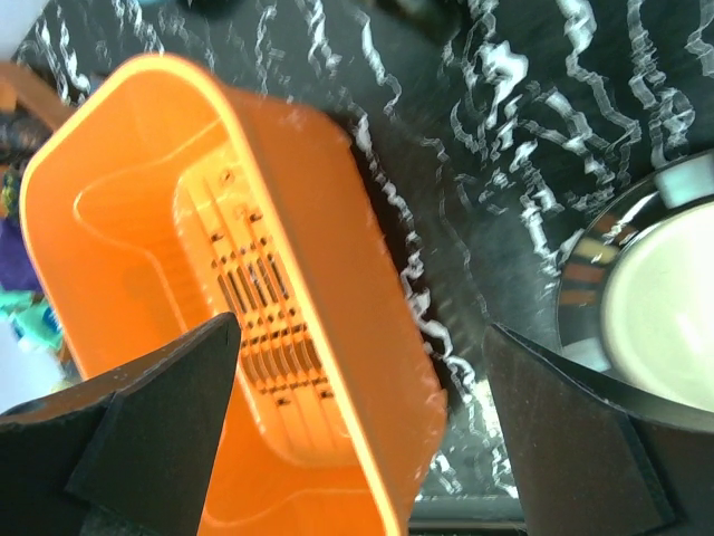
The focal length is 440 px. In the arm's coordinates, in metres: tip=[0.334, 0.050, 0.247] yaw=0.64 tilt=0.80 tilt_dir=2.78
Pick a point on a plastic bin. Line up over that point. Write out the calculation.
Plastic bin: at (190, 198)
Where the gripper would land: (503, 237)
Error right in the image ≈ -0.316 m
Error up in the image ≈ 0.028 m
Image right, in the arm's axes = (cos(yaw), sin(yaw)) = (cos(0.64), sin(0.64)) = (0.802, 0.597)
Image up, in the arm's axes = (-sin(yaw), cos(yaw)) = (-0.597, 0.802)
Move = error right × image right + error up × image up = -0.316 × (0.802, 0.597) + 0.028 × (-0.597, 0.802) = (-0.270, -0.166) m
Target = tip + move = (0.334, 0.050) + (-0.270, -0.166) = (0.064, -0.116) m
Length of the move = √((-0.270)² + (-0.166)²) = 0.317 m
Lined up to begin with (within 0.02 m)? 0.317 ≥ 0.02, so no
